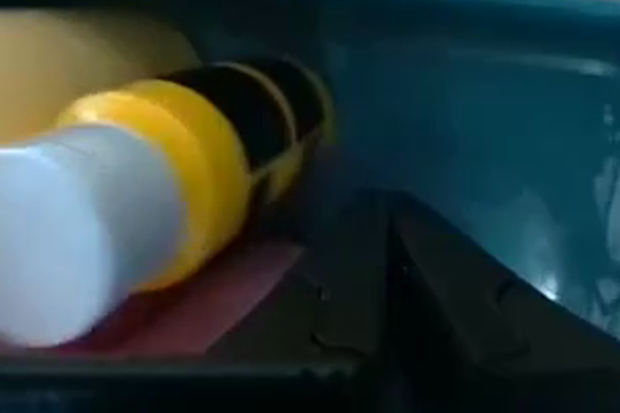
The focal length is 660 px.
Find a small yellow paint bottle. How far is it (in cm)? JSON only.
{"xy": [96, 212], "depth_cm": 7.6}
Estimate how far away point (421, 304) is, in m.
0.08
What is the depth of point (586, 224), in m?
0.16
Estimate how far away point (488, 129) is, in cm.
16.1
